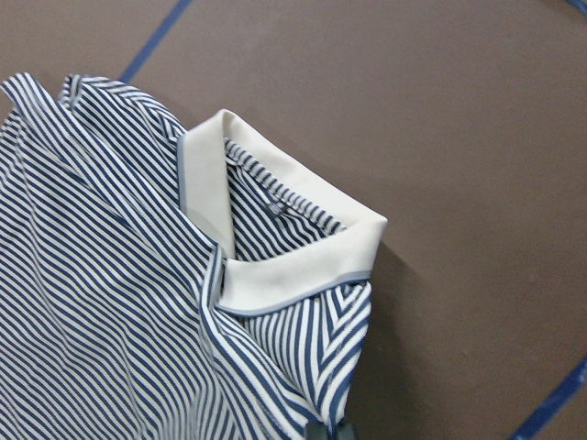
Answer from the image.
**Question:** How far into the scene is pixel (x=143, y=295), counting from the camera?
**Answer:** 286 mm

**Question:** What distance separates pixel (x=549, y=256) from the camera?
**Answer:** 281 mm

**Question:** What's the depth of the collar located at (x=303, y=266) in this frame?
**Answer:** 246 mm

